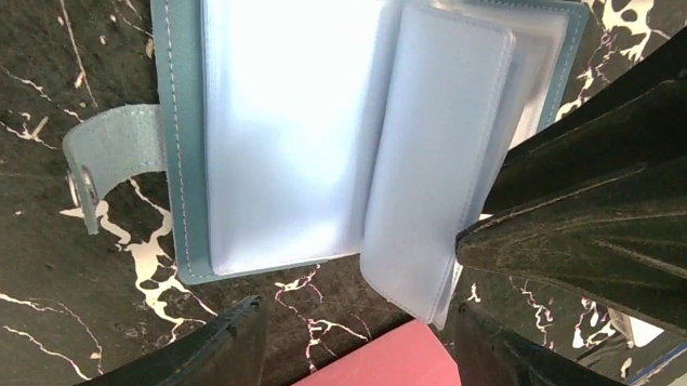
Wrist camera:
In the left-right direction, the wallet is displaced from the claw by two millimetres left.
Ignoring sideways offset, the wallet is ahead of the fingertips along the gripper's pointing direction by fifty-four millimetres.
